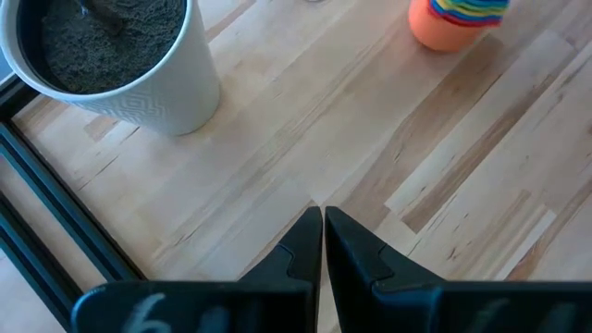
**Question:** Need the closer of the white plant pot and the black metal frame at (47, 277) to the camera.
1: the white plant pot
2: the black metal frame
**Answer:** 1

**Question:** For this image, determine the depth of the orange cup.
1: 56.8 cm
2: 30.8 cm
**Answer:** 2

